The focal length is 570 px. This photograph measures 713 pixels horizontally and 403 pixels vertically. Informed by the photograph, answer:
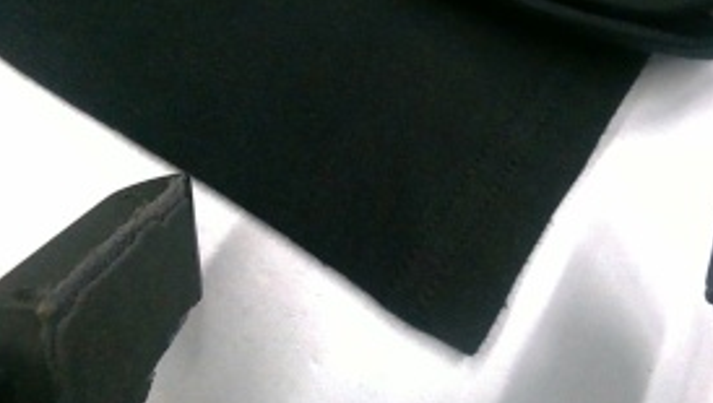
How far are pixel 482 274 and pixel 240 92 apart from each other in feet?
0.20

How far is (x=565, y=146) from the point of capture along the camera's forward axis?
11.9 cm

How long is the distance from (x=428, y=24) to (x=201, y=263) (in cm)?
7.2

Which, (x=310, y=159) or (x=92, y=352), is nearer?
(x=92, y=352)

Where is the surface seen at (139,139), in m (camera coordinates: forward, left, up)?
(0.116, 0.043, 0.013)

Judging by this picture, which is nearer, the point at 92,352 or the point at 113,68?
the point at 92,352

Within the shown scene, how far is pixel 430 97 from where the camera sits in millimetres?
121

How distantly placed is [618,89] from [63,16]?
0.408 ft

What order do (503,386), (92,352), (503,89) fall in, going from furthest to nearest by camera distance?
(503,89) > (503,386) > (92,352)

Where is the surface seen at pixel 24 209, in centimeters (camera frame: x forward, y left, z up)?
(11.0, 6.1, -0.1)

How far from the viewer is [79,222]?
75mm

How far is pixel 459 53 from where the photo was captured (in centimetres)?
12.6

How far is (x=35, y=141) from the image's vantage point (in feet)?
0.38

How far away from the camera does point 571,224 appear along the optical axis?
11.5 cm

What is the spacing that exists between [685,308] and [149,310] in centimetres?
9.9

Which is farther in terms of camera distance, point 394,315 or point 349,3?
point 349,3

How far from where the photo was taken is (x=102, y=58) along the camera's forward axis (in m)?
0.12

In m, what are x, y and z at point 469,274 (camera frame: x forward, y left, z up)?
(0.107, -0.022, -0.014)

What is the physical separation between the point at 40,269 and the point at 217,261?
0.04 metres

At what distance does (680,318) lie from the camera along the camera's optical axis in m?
0.11

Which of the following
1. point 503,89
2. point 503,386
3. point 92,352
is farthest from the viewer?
point 503,89

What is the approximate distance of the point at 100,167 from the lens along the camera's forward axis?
0.372ft

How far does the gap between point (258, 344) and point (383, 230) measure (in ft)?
0.10
